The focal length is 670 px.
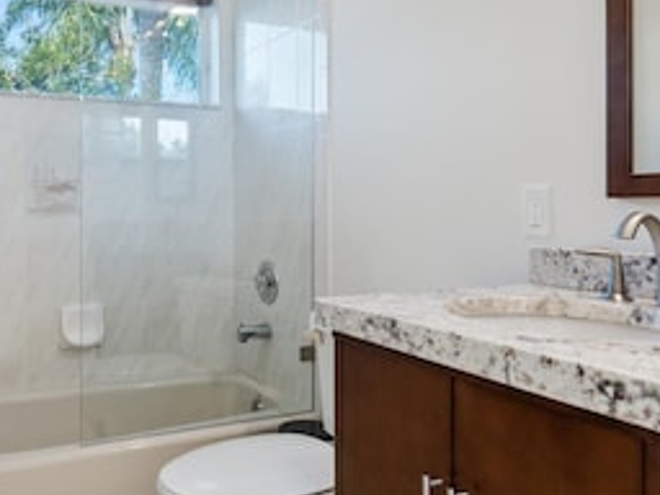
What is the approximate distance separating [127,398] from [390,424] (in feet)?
4.62

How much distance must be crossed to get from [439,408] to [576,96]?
0.79m

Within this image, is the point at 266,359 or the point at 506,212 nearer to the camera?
the point at 506,212

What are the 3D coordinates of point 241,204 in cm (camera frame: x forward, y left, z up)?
(255, 36, 17)

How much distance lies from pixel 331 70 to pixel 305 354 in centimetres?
101

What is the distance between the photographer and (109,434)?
214cm

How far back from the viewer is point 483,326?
1050mm

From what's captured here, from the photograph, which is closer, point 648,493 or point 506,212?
point 648,493

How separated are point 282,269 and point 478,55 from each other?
1.11m

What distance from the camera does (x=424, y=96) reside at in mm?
1850

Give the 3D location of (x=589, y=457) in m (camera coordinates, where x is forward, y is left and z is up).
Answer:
(0.82, -0.28, -0.23)

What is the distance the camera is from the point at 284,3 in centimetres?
240

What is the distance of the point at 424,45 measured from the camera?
1.84m

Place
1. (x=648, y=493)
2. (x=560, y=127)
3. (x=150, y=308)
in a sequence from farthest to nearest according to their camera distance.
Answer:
(x=150, y=308) → (x=560, y=127) → (x=648, y=493)

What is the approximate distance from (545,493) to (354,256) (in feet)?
4.49

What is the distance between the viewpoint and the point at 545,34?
59.7 inches

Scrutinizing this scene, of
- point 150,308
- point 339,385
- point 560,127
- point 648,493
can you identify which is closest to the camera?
point 648,493

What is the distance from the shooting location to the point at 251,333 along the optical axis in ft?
8.37

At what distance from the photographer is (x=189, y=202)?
245 cm

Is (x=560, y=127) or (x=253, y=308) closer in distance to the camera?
(x=560, y=127)

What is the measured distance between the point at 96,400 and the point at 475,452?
1.60m

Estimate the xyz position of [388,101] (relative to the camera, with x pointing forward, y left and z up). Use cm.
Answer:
(199, -15, 44)

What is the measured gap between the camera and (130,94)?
90.3 inches
